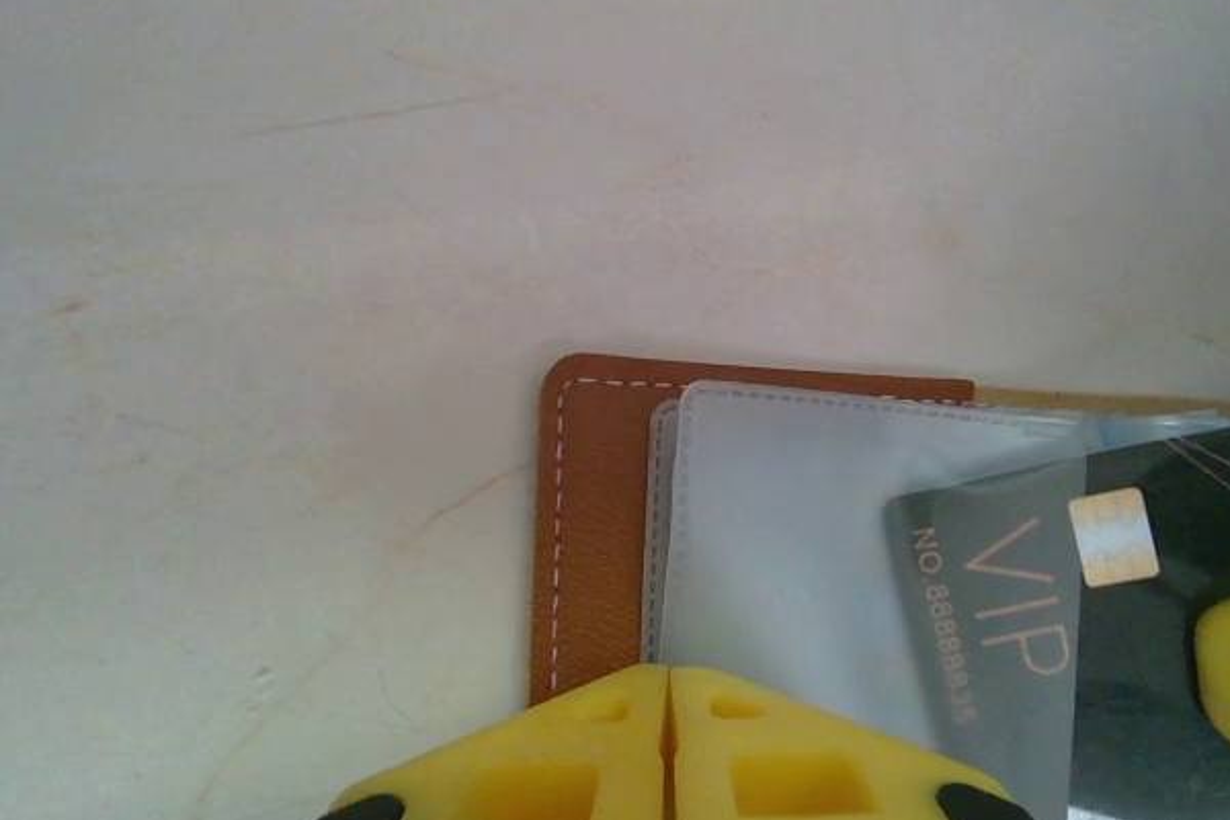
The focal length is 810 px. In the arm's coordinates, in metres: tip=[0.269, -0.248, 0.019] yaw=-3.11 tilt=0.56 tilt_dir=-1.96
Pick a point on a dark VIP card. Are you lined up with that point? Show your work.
Dark VIP card: pixel (1151, 531)
Going straight down, the gripper lands at: (659, 693)
Gap right in the image ≈ 0.061 m
Gap up in the image ≈ 0.019 m
Image right, in the arm's axes = (cos(yaw), sin(yaw)) = (cos(-3.11), sin(-3.11)) = (-1.000, -0.032)
Image up, in the arm's axes = (-sin(yaw), cos(yaw)) = (0.032, -1.000)
Move = gap right × image right + gap up × image up = 0.061 × (-1.000, -0.032) + 0.019 × (0.032, -1.000) = (-0.060, -0.021) m
New position = tip + move = (0.269, -0.248) + (-0.060, -0.021) = (0.209, -0.269) m
Length of the move = √((-0.060)² + (-0.021)²) = 0.064 m
Lined up (within 0.02 m)? 0.064 ≥ 0.02, so no
